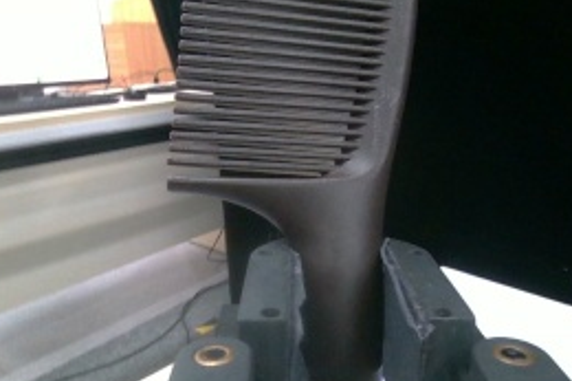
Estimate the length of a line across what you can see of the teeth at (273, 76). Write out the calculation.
Actual size ≈ 3.7 cm
Opposite edges: (179, 69), (375, 84)
Size in pixels = sqrt((375 - 179)^2 + (84 - 69)^2) = 197 px
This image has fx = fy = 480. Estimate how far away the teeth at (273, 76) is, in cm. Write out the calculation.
Depth = focal length * actual size / size in pixels = 480 * 3.7 / 197 = 9.0 cm
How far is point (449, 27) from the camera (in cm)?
69.8
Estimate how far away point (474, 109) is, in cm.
69.7
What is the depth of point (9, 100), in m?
1.35
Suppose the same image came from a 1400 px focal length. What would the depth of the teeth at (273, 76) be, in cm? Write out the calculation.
Depth = focal length * actual size / size in pixels = 1400 * 3.7 / 197 = 26.3 cm
